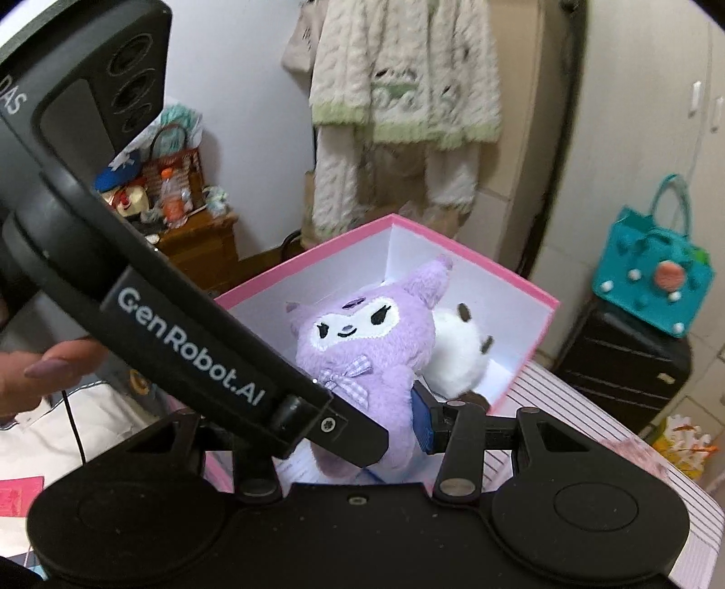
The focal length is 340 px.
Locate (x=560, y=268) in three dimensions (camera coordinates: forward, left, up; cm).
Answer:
(86.3, -60.1, 13.2)

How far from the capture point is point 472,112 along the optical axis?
0.776m

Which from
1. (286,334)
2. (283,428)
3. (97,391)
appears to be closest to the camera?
(283,428)

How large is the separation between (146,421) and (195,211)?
0.610 metres

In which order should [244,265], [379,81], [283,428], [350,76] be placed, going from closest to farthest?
1. [283,428]
2. [350,76]
3. [379,81]
4. [244,265]

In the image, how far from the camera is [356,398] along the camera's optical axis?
137 mm

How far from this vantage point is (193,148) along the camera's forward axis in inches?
36.52

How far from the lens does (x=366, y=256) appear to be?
358 millimetres

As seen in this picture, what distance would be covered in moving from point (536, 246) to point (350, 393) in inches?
38.53

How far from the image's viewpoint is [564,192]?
2.446 feet

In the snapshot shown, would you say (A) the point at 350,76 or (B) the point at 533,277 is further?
(B) the point at 533,277

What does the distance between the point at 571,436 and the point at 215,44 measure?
1.324m

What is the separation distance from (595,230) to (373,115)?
0.656 meters

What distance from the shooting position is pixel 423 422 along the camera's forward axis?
0.387 feet

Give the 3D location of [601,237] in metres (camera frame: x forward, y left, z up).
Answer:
(0.724, -0.665, 0.206)

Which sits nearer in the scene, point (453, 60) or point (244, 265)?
point (453, 60)

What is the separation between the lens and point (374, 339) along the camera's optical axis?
15.3 centimetres

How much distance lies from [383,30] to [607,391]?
1026 mm

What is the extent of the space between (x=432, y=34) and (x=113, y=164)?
0.907 m

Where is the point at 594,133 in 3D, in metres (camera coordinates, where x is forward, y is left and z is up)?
(0.602, -0.598, 0.451)

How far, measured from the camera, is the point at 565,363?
2.473ft

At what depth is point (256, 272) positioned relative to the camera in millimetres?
1489

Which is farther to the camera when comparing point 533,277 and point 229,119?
point 229,119
